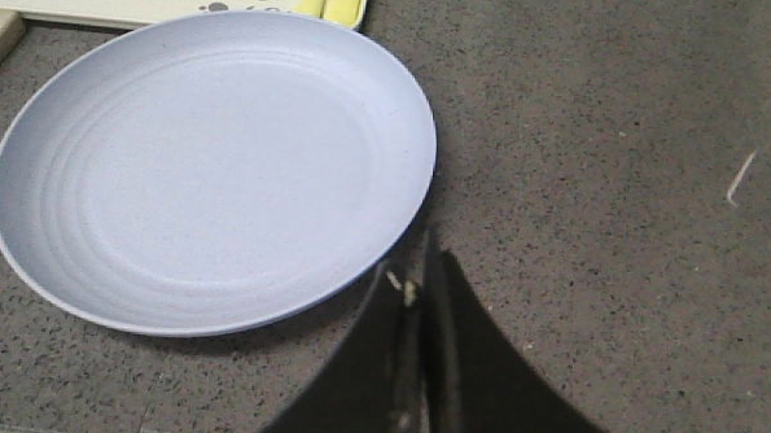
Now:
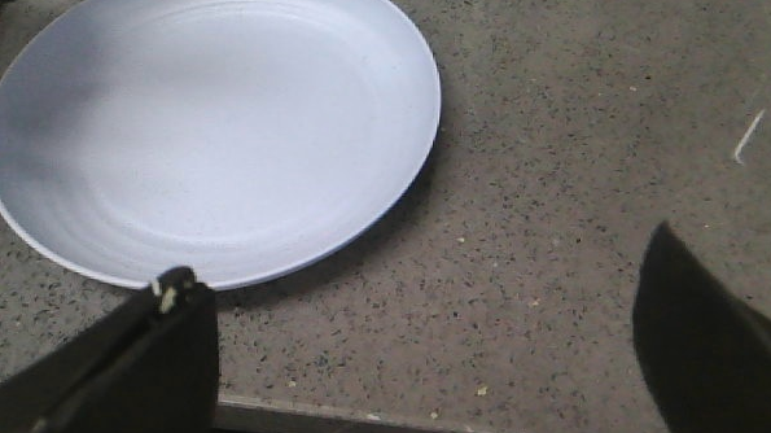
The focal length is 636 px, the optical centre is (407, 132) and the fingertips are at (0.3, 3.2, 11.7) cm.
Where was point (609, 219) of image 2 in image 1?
[601, 262]
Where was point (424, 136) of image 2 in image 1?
[420, 182]
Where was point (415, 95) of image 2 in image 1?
[411, 141]
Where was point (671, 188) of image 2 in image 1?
[661, 231]
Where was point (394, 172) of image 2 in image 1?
[391, 216]
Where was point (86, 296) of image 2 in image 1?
[86, 340]
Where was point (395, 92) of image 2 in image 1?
[392, 138]
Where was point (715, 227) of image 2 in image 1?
[705, 270]
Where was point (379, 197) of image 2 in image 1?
[376, 241]
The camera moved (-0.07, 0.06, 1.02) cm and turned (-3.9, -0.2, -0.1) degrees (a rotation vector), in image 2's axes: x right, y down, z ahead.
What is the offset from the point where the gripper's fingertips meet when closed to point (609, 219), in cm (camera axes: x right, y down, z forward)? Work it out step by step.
Match in image 1: (601, 262)
Lens distortion: small
Corrected for the turn = (601, 262) rotated by (3.9, 0.2, 0.1) degrees = (601, 218)
Disparity in x = 601 - 609 = -8 px, too small to triangulate
Depth: about 32.4 cm
Right of the camera = (x - centre x) * depth / focal length = (609 - 407) * 32.4 / 636 = 10.3 cm
Down from the camera = (y - centre y) * depth / focal length = (219 - 132) * 32.4 / 636 = 4.4 cm
From the fingertips = (right, down, depth) - fingertips = (10.3, 4.4, 32.4) - (0.3, 3.2, 11.7) = (10.0, 1.2, 20.7) cm
If I closed now, would that point be between the fingertips? no
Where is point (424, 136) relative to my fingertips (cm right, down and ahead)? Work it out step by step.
Match in image 1: (420, 182)
Lens distortion: small
Corrected for the turn = (420, 182) rotated by (3.9, 0.2, 0.1) degrees = (422, 139)
Disparity in y = 139 - 136 = 3 px, too small to triangulate
Depth: about 31.9 cm
Right of the camera = (x - centre x) * depth / focal length = (424 - 407) * 31.9 / 636 = 0.9 cm
Down from the camera = (y - centre y) * depth / focal length = (136 - 132) * 31.9 / 636 = 0.2 cm
From the fingertips = (right, down, depth) - fingertips = (0.9, 0.2, 31.9) - (0.3, 3.2, 11.7) = (0.6, -3.0, 20.2) cm
If I closed now, would that point be between the fingertips? no
